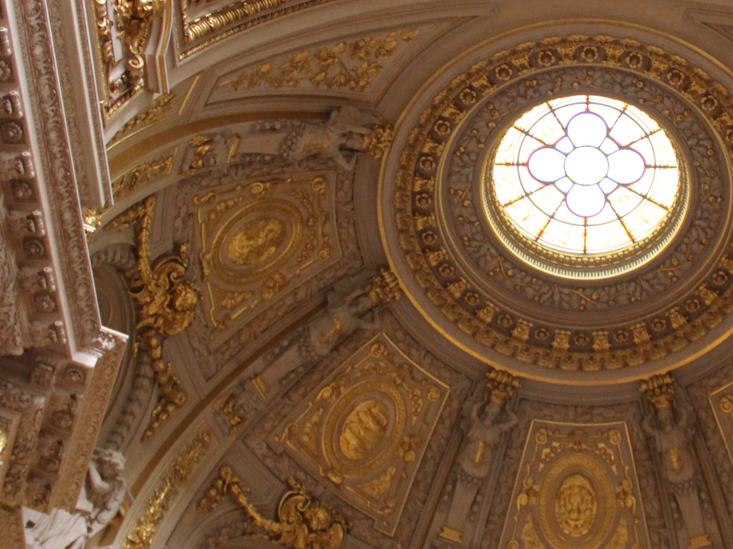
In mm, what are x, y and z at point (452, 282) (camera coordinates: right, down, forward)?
(1118, 102, 17472)

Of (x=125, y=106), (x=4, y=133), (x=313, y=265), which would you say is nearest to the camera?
(x=4, y=133)

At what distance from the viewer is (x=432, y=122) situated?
1656cm

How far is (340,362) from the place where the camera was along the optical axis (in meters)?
16.9

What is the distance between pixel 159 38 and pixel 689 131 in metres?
7.55

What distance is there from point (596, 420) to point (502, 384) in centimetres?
137

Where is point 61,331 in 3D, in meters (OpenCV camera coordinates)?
(-2.17, 0.42, 10.03)

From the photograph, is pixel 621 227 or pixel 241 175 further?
pixel 621 227

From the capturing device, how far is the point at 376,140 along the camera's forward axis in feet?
52.8

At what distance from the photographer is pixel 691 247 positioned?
17122 millimetres

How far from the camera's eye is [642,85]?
16333 mm

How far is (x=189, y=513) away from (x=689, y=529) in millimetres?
6208

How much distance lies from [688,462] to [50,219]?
9.82 m

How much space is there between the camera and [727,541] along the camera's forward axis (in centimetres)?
1639

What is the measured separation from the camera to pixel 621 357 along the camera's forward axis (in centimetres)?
1740

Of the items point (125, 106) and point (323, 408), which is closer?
point (125, 106)

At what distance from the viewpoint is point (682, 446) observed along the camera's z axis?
663 inches

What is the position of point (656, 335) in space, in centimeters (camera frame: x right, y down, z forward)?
(380, 80, 1728)

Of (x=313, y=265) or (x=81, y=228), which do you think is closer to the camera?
(x=81, y=228)

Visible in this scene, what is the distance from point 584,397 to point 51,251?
934cm

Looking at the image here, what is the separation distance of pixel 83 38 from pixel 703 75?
8.20m

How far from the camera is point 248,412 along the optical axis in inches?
640

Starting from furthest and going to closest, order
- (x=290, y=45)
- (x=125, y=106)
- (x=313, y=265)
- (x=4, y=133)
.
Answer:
(x=313, y=265) → (x=290, y=45) → (x=125, y=106) → (x=4, y=133)
